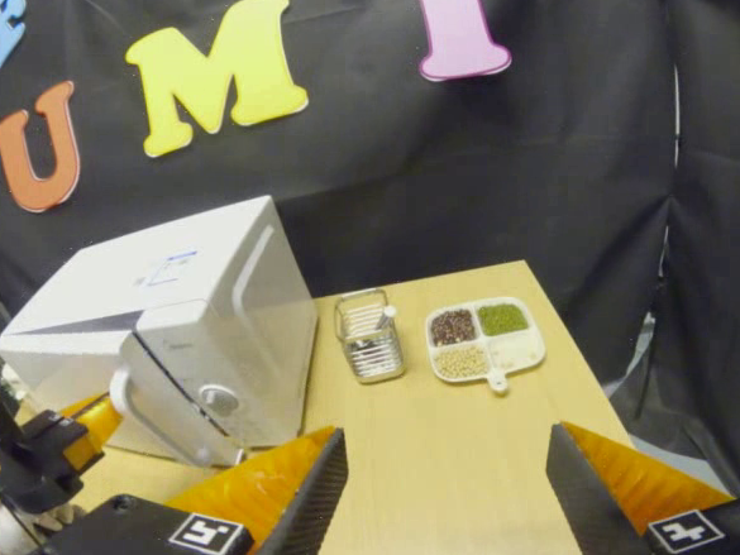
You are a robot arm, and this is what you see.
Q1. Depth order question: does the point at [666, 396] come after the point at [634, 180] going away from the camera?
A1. Yep.

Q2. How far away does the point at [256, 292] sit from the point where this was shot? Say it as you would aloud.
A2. Nineteen inches.

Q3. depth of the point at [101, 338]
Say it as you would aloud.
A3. Fourteen inches.

